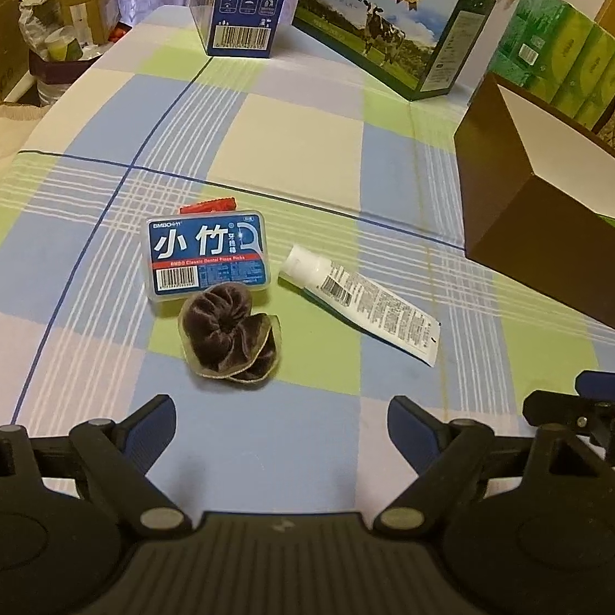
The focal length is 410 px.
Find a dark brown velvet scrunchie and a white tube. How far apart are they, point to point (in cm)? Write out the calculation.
Dark brown velvet scrunchie: at (233, 344), depth ≈ 24.4 cm
White tube: at (359, 299), depth ≈ 30.7 cm
Gap across the image ≈ 9.1 cm
Depth gap = 30.7 - 24.4 = 6.3 cm
Total distance = √(gap across the image² + depth gap²) = √(9.1² + 6.3²) = 11.1 cm
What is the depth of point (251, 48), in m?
0.493
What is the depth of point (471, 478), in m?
0.072
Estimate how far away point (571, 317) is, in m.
0.379
